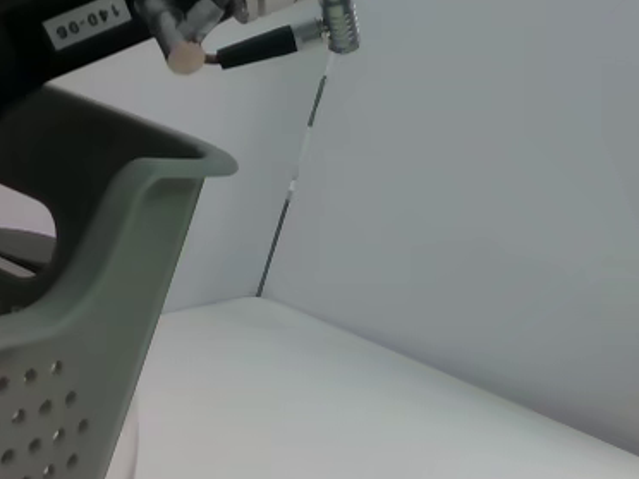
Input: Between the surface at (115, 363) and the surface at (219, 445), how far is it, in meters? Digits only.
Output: 0.317
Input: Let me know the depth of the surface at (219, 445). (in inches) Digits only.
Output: 22.9
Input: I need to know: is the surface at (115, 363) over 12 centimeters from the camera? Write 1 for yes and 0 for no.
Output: 1
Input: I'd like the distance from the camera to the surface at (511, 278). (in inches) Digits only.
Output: 32.9
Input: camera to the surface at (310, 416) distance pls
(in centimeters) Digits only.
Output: 66.6
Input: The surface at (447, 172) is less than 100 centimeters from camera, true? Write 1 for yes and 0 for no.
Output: 1
